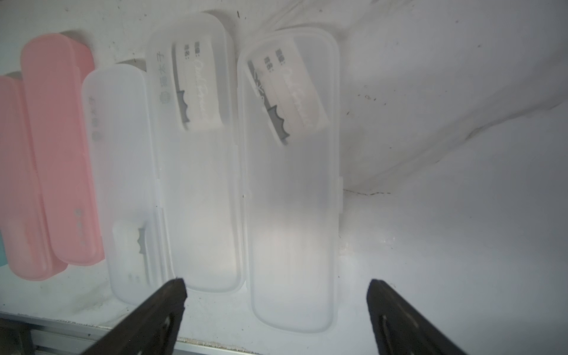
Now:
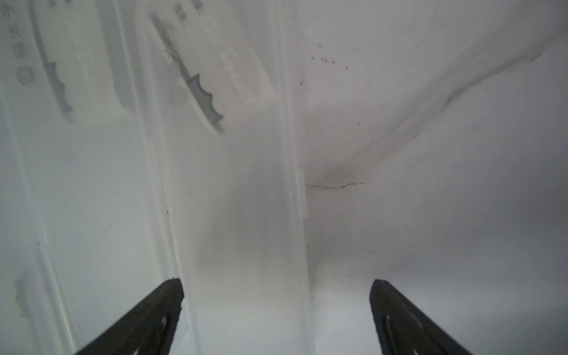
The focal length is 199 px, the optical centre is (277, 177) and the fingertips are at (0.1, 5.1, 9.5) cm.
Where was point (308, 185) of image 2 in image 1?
[345, 189]
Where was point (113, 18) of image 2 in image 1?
[223, 64]
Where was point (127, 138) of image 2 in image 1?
[222, 143]
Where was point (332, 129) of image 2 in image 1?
[368, 149]
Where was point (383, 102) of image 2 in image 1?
[412, 132]
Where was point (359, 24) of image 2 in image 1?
[399, 72]
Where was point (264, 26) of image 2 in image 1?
[325, 74]
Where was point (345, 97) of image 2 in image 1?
[382, 126]
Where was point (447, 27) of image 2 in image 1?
[472, 80]
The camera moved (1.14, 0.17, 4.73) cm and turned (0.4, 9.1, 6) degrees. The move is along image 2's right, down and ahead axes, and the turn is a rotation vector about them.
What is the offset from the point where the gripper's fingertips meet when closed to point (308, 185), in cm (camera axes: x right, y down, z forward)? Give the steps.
In image 1: (345, 189)
Lens distortion: small
With the camera's turn undone = (345, 189) rotated by (-0.4, -9.1, -6) degrees = (312, 185)
Shift in x = 312 − 308 = 4 px, too small to triangulate
Depth ≈ 11.7 cm
Right of the camera = (x − centre x) × depth ÷ focal length = (308 − 277) × 11.7 ÷ 199 = 1.8 cm
Down from the camera = (y − centre y) × depth ÷ focal length = (185 − 177) × 11.7 ÷ 199 = 0.5 cm
Offset = (right, down, depth) − fingertips = (1.8, 0.5, 11.7) − (0.1, 5.1, 9.5) = (1.7, -4.6, 2.2) cm
Would the fingertips close on that exact spot? no
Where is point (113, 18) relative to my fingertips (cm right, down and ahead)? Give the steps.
In image 1: (223, 64)
Lens distortion: small
With the camera's turn undone = (223, 64) rotated by (-0.4, -9.1, -6) degrees = (175, 67)
Shift in x = 175 − 113 = 62 px
Pixels from centre = 175 − 277 = -102 px
Depth = (focal length × move right − pixels from centre × move ahead) ÷ shift = (199 × 1.14 − (-102) × 4.73) ÷ 62 = (226.86 − (-482.46)) ÷ 62 = 709.32 ÷ 62 = 11.4 cm
Right of the camera ≈ -9.4 cm
Down from the camera ≈ -8.5 cm
Offset = (right, down, depth) − fingertips = (-9.4, -8.5, 11.4) − (0.1, 5.1, 9.5) = (-9.5, -13.6, 1.9) cm
Would the fingertips close on that exact spot? no
